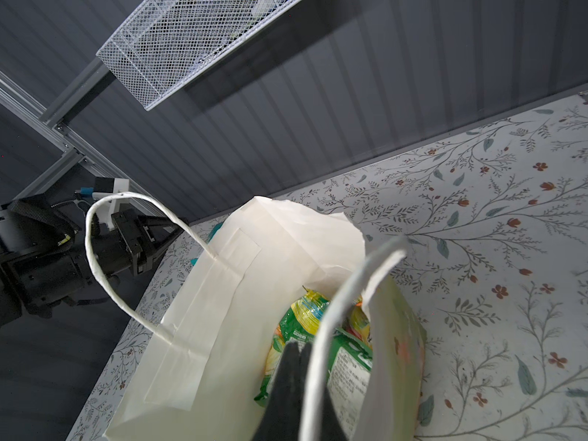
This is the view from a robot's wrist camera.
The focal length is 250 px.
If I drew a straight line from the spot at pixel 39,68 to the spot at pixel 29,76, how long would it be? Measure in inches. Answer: 1.8
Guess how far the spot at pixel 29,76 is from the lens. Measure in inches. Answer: 24.4
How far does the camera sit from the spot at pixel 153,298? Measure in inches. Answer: 29.7
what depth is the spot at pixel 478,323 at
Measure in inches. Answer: 12.2
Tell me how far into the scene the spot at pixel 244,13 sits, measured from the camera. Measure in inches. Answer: 14.5
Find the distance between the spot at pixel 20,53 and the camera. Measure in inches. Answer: 22.9
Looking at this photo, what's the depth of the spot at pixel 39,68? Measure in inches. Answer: 23.6
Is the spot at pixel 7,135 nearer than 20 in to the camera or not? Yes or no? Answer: no
